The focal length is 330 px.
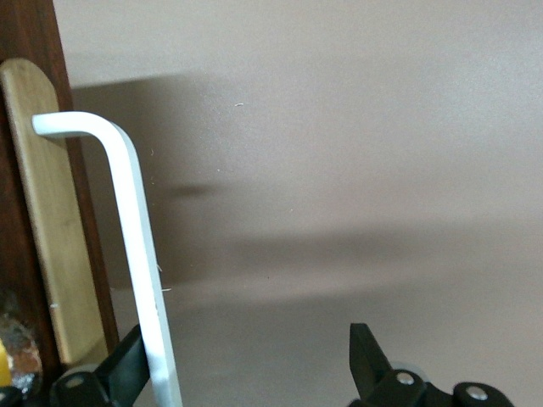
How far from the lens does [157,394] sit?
0.132 meters

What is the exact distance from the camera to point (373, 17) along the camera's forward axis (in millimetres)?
262

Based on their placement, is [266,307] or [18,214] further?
[266,307]

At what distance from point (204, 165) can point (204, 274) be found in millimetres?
91

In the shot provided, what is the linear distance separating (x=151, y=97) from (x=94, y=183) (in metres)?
0.084

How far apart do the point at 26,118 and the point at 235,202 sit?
165mm

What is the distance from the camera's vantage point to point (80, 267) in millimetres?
139

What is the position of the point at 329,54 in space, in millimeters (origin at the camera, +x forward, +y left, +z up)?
(264, -45, 123)

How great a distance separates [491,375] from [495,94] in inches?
9.84

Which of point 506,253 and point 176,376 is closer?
point 176,376

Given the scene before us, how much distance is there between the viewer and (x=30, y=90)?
0.422ft

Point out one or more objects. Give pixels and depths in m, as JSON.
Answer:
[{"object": "handle bar", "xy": [135, 247], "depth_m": 0.125}]

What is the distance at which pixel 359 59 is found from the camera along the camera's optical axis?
26.5 cm

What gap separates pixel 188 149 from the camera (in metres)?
0.268

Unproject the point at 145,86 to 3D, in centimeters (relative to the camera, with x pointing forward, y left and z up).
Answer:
(26.1, 10.3, 9.7)

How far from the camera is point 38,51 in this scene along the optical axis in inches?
5.55

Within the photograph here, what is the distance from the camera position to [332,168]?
0.897ft

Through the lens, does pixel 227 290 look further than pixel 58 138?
Yes
